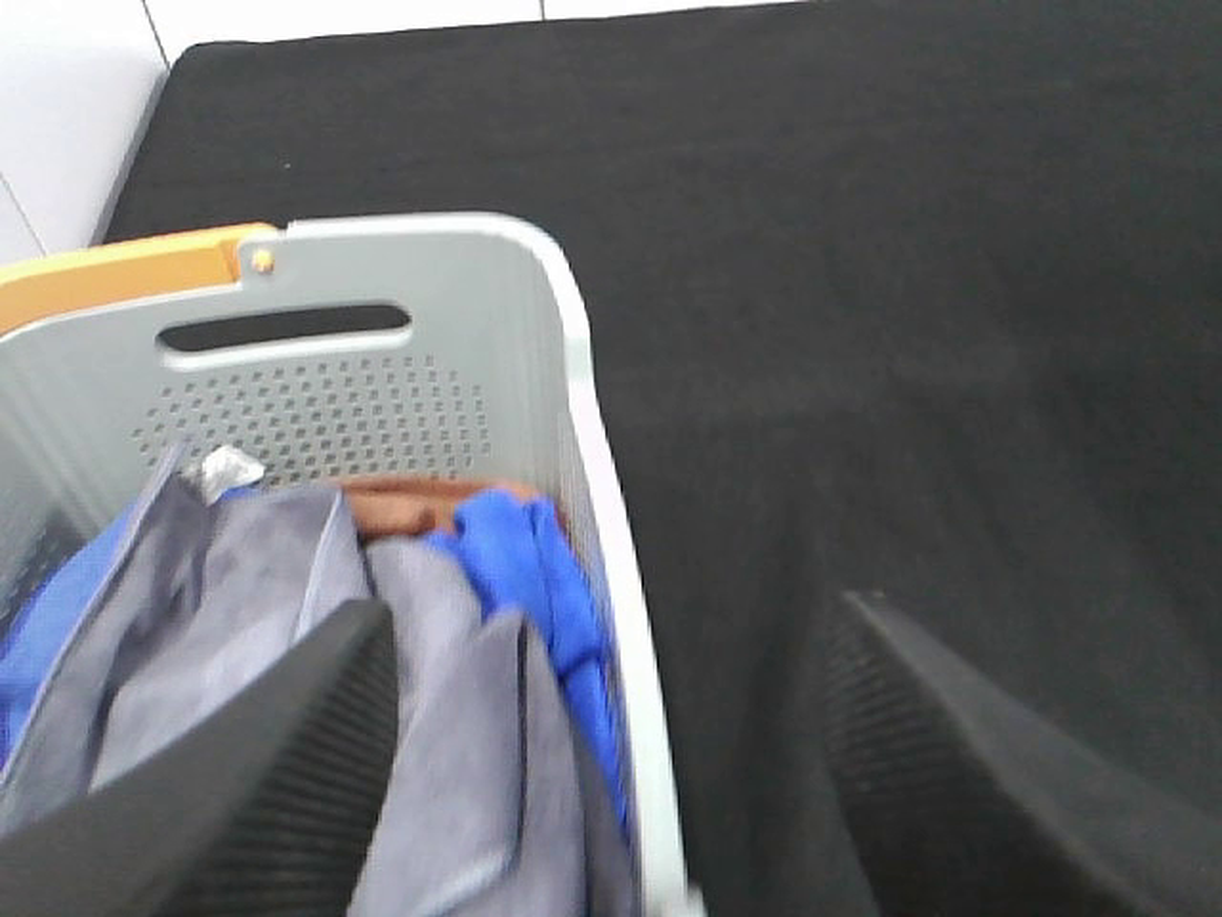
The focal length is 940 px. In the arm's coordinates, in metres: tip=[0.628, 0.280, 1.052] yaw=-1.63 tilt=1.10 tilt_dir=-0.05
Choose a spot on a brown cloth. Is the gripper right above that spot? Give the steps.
Brown cloth: at (411, 501)
Where the gripper would land: below the image
Error right in the image ≈ -0.093 m
Error up in the image ≈ 0.226 m
Image right, in the arm's axes = (cos(yaw), sin(yaw)) = (cos(-1.63), sin(-1.63)) = (-0.059, -0.998)
Image up, in the arm's axes = (-sin(yaw), cos(yaw)) = (0.998, -0.059)
Move = error right * image right + error up * image up = -0.093 * (-0.059, -0.998) + 0.226 * (0.998, -0.059) = (0.231, 0.079) m
Goal = tip + move = (0.628, 0.280) + (0.231, 0.079) = (0.859, 0.359) m
Distance to move = sqrt(0.231^2 + 0.079^2) = 0.244 m
Lined up (within 0.02 m)? 0.244 >= 0.02, so no
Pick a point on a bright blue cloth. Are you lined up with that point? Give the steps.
Bright blue cloth: at (520, 572)
Where the gripper would land: below the image
Error right in the image ≈ -0.034 m
Error up in the image ≈ 0.162 m
Image right, in the arm's axes = (cos(yaw), sin(yaw)) = (cos(-1.63), sin(-1.63)) = (-0.059, -0.998)
Image up, in the arm's axes = (-sin(yaw), cos(yaw)) = (0.998, -0.059)
Move = error right * image right + error up * image up = -0.034 * (-0.059, -0.998) + 0.162 * (0.998, -0.059) = (0.164, 0.024) m
Goal = tip + move = (0.628, 0.280) + (0.164, 0.024) = (0.792, 0.304) m
Distance to move = sqrt(0.164^2 + 0.024^2) = 0.166 m
Lined up (within 0.02 m)? 0.166 >= 0.02, so no
